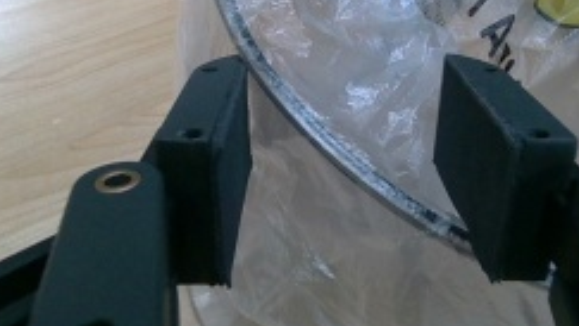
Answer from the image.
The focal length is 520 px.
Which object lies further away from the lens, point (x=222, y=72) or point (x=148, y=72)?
Point (x=148, y=72).
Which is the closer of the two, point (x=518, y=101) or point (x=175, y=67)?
Point (x=518, y=101).
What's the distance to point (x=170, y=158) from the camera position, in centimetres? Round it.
8 centimeters.
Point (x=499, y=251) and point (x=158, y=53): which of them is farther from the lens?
Point (x=158, y=53).
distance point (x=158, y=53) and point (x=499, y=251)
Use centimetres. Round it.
26 centimeters.
